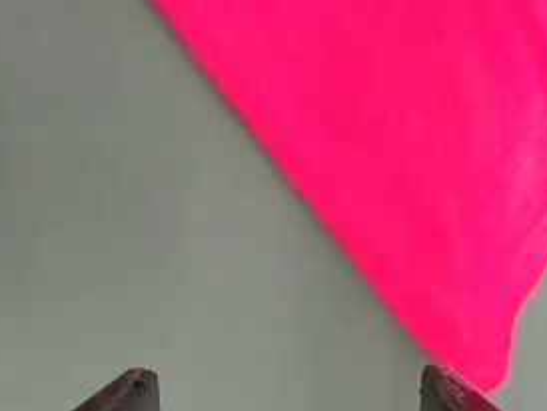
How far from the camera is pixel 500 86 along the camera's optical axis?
0.32 metres

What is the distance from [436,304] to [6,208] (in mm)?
182

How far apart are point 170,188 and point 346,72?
0.07 metres

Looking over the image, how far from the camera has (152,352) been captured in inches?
9.55

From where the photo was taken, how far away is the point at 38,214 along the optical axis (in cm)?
21.3

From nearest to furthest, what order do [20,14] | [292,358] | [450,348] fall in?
1. [20,14]
2. [292,358]
3. [450,348]

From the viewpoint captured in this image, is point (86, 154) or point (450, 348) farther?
point (450, 348)

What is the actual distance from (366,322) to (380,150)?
0.219ft

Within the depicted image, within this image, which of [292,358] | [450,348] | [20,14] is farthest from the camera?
[450,348]

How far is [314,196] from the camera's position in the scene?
10.63 inches

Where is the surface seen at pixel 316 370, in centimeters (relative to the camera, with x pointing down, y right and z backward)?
(6.2, 1.6, -28.8)

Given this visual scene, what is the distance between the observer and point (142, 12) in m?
0.22

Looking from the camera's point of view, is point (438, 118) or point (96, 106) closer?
point (96, 106)

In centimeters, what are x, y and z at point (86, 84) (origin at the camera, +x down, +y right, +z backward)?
(-3.2, -5.0, -21.5)

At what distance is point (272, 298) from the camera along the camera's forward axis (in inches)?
10.59

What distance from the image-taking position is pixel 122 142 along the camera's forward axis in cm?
22.5

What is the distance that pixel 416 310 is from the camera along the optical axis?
314 mm

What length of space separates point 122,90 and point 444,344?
18.1 cm

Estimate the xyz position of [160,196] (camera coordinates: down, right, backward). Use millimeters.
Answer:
(-2, -34, -235)

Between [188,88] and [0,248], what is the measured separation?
0.07 meters

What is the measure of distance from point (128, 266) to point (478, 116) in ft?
0.52

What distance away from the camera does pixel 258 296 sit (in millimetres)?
265

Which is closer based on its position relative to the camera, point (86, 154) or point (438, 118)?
point (86, 154)
